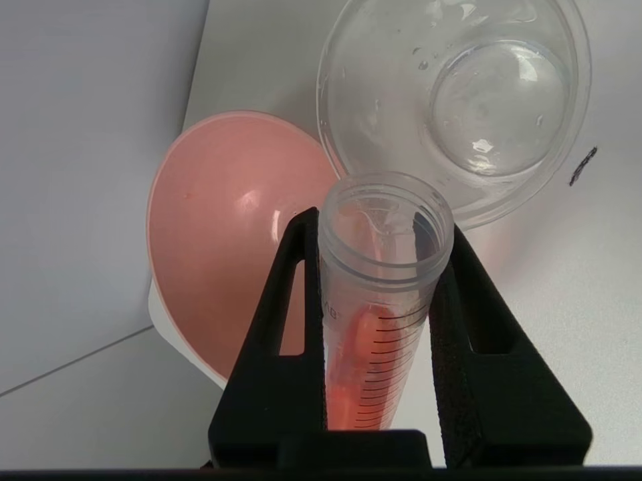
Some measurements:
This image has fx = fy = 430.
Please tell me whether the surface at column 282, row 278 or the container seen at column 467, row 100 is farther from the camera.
the container seen at column 467, row 100
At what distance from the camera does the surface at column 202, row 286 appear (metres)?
0.273 m
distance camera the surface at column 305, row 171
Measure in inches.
9.8 in
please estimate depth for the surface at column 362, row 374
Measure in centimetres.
12.3 cm
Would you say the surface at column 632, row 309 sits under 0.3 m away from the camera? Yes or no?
yes
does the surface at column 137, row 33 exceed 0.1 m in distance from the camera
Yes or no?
yes
